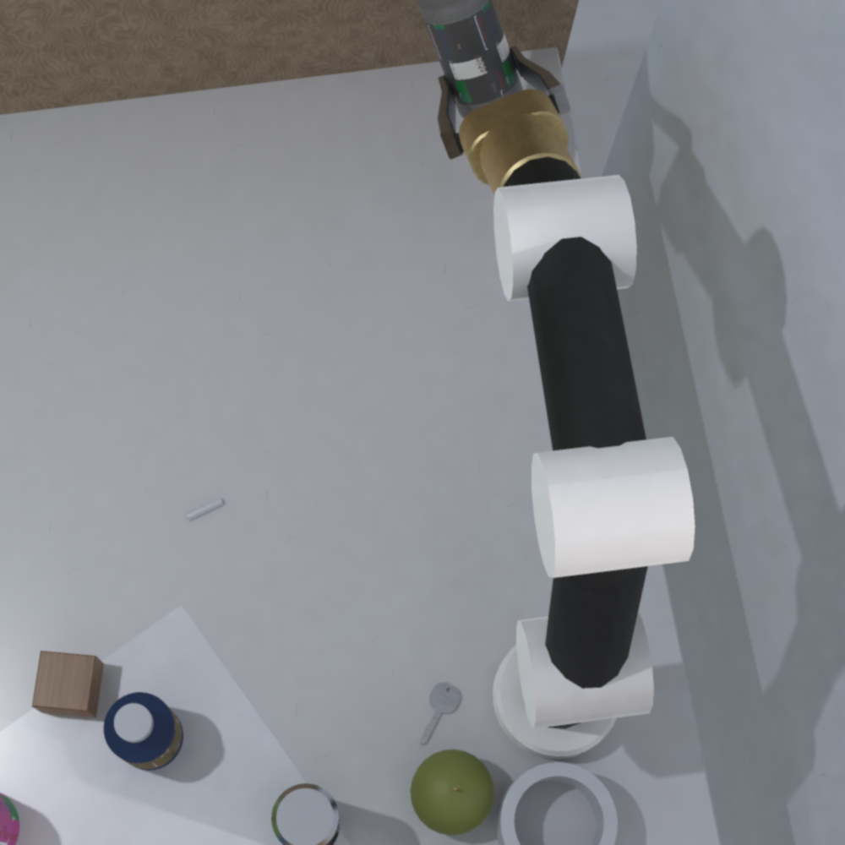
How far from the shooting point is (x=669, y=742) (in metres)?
1.43

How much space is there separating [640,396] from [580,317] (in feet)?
2.79

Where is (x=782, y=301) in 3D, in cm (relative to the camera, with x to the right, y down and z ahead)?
(30.6, -10.3, 136.6)

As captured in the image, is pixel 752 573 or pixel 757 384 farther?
pixel 752 573

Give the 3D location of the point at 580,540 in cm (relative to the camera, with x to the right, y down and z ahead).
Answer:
(10.0, 7.5, 102.6)

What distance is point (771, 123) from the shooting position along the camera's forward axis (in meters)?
1.33

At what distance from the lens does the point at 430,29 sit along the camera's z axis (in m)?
1.40

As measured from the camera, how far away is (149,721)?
1295 millimetres

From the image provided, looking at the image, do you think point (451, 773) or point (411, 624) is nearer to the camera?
point (451, 773)

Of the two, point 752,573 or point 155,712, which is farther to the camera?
point 752,573

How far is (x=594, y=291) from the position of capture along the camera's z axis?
1.13 metres

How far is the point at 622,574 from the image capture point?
42.43 inches

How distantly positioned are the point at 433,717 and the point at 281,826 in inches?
8.17

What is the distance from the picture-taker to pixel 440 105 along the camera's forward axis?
4.577 ft

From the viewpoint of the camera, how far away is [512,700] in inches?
55.03

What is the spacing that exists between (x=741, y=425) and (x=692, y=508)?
1.740ft

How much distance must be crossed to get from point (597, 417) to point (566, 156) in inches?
10.58
